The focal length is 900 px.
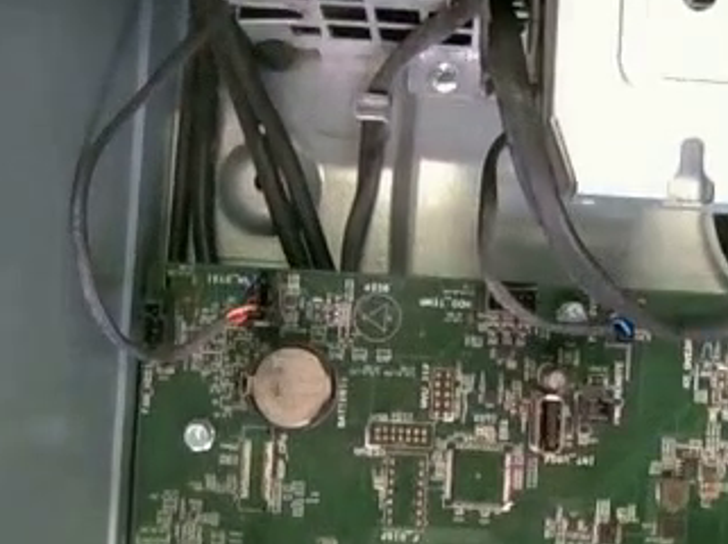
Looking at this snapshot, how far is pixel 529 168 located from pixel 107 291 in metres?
0.110

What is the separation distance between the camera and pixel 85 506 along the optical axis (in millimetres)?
213

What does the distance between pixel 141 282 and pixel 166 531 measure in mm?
64

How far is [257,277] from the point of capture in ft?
0.724

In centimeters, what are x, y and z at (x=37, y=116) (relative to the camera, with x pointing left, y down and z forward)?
(6.2, -3.0, 18.3)

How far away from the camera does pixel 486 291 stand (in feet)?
0.761

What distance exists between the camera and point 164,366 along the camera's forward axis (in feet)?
0.778

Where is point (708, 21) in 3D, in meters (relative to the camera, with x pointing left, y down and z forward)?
(-0.059, -0.043, 0.152)

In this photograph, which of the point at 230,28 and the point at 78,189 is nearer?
the point at 78,189

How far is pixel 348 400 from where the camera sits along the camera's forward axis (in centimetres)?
23.3

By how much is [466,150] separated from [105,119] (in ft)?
0.306

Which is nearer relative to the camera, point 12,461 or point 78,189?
point 12,461

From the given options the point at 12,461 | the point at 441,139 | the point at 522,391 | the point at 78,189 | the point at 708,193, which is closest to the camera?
the point at 708,193

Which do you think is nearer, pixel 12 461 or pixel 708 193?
pixel 708 193

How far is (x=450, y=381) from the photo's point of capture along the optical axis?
0.757ft

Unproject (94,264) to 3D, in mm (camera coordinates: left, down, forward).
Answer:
(61, -1, 212)

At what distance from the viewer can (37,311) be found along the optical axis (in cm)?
18.5

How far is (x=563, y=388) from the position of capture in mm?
228

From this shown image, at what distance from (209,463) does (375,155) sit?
9.3 cm

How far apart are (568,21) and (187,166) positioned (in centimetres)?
13.1

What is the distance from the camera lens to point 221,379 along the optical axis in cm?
23.6

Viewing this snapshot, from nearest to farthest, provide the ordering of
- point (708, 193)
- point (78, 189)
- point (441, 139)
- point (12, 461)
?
point (708, 193) → point (12, 461) → point (78, 189) → point (441, 139)

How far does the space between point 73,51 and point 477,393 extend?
122mm
